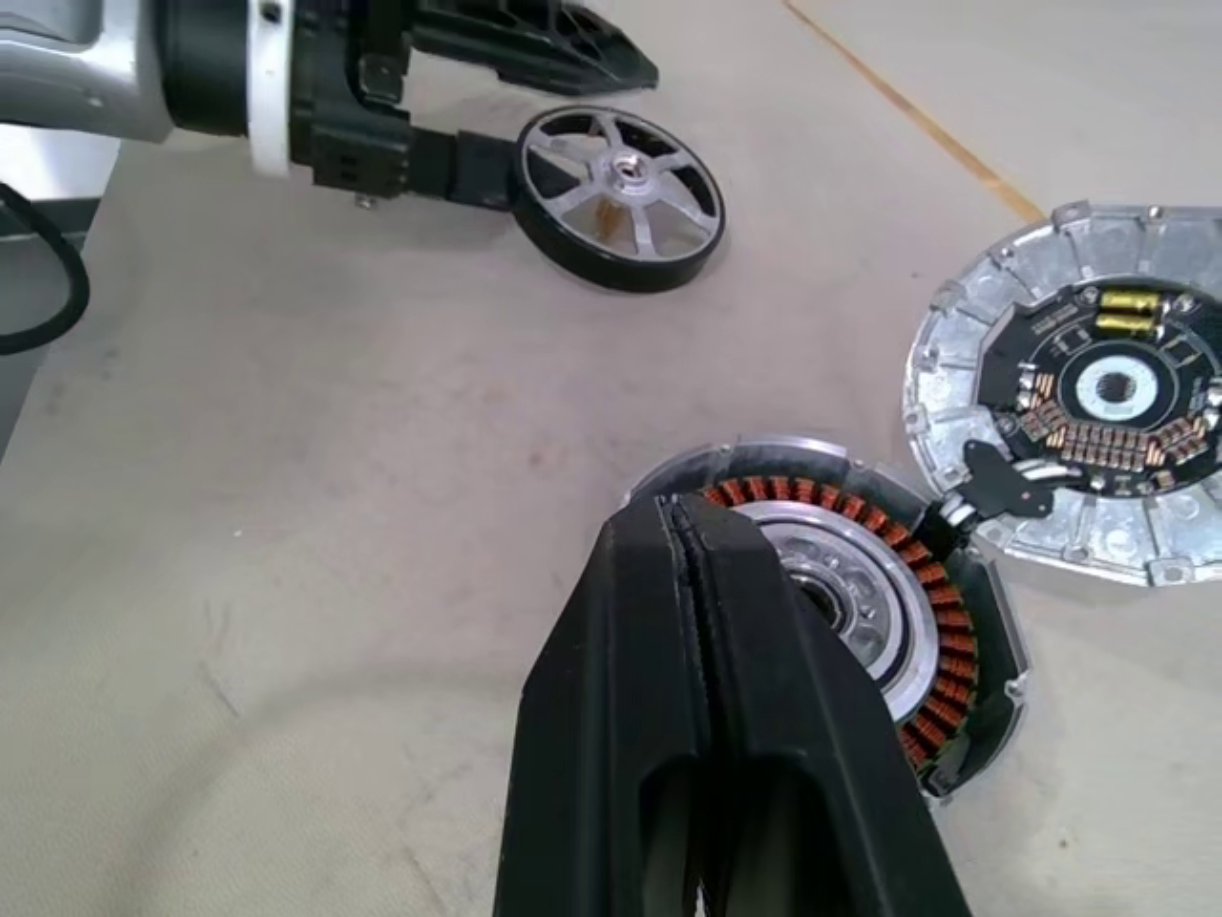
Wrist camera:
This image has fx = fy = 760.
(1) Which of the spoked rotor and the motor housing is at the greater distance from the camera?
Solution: The spoked rotor is further away.
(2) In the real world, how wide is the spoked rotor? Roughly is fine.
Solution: I'd say 8 cm.
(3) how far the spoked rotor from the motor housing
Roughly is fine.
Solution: Close to 18 cm.
